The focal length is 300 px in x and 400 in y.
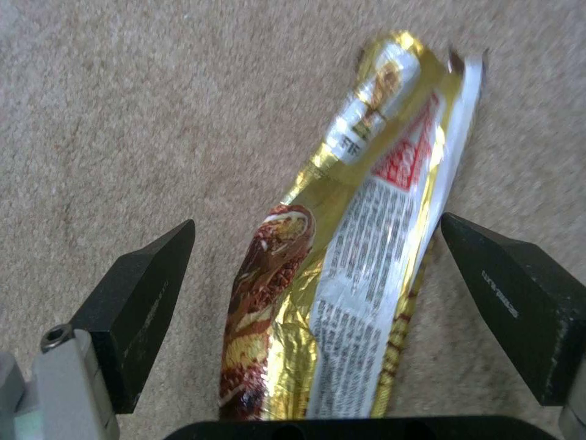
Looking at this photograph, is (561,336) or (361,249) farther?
(361,249)

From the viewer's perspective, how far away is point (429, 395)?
0.416 feet

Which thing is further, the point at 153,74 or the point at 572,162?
the point at 153,74

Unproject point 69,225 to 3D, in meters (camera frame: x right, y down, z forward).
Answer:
(-0.125, 0.002, 0.161)

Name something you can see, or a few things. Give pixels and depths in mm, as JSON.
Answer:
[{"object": "gold foil wrapper", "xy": [341, 256], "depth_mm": 127}]

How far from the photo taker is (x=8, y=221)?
0.17m

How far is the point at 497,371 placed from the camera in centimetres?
12.5

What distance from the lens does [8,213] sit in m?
0.17

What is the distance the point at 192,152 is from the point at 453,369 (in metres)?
0.15

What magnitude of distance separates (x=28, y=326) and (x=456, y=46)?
9.71 inches

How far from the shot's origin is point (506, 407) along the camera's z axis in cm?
12.2

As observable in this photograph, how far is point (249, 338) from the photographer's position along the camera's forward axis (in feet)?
0.38

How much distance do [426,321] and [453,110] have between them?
0.231 feet

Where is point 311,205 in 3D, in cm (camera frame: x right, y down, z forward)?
(0.7, -0.5, 12.3)

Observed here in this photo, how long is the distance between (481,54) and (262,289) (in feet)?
0.44

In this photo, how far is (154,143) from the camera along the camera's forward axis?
16.2 centimetres

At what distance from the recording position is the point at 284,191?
0.483 ft

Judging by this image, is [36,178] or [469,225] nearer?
[469,225]
